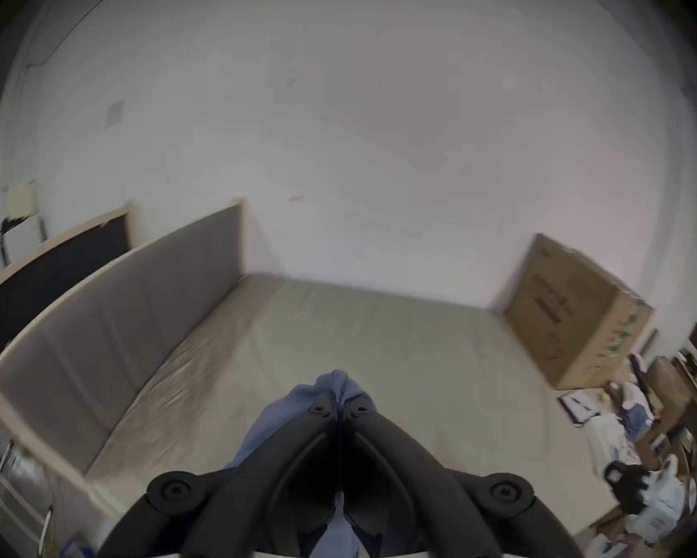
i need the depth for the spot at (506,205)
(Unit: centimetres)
It's about 96.9 cm away.

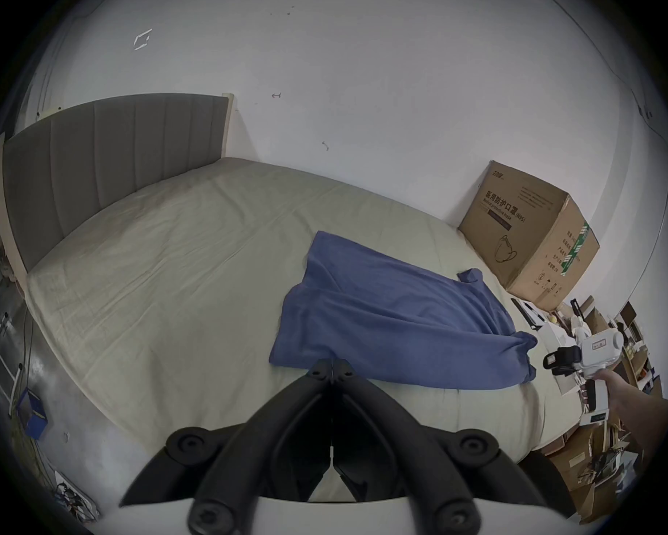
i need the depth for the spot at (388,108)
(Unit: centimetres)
It's about 82.9 cm away.

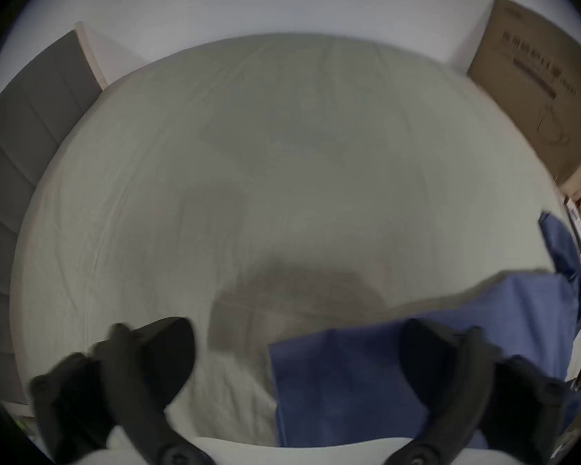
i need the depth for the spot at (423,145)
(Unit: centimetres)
It's about 16.7 cm away.

